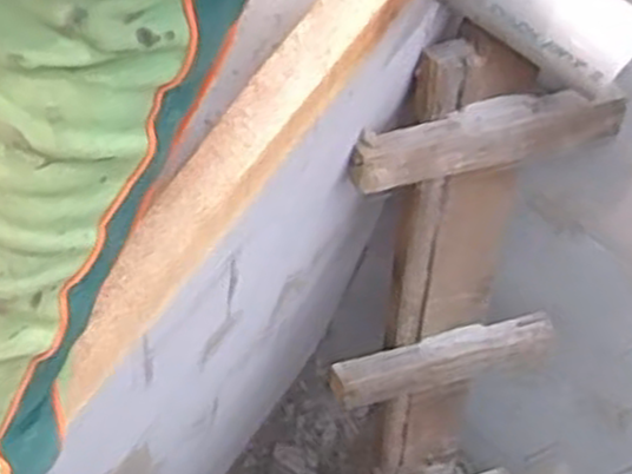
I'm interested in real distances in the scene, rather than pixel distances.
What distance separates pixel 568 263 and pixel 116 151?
112.8 centimetres

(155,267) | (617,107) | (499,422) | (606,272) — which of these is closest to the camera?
(155,267)

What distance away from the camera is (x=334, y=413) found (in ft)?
6.80

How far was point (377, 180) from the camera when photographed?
97.4 cm

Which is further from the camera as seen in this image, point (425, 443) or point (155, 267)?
point (425, 443)

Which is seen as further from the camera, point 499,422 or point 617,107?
point 499,422

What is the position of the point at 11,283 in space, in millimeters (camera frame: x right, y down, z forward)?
(-109, 17, 316)

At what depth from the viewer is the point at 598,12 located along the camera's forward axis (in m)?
0.87

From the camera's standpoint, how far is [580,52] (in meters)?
0.87

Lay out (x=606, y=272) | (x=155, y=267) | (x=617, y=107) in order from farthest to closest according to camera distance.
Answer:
(x=606, y=272) → (x=617, y=107) → (x=155, y=267)

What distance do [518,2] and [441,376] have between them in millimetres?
535

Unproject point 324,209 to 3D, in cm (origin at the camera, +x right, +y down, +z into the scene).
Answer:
(0.7, -3.0, 102.5)

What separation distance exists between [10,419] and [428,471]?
1.15m

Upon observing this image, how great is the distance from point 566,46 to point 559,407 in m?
0.92

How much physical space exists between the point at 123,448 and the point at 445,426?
2.229ft

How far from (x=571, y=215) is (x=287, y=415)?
3.264 ft

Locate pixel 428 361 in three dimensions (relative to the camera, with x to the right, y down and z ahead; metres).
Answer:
(0.142, 0.163, 1.231)

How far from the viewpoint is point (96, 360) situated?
1.549 feet

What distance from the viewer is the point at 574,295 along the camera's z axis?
1.38m

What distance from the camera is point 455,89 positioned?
3.240 feet

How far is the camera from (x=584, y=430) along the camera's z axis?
169.3 cm

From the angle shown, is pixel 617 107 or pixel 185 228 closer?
pixel 185 228

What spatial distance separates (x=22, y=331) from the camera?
1.107 feet
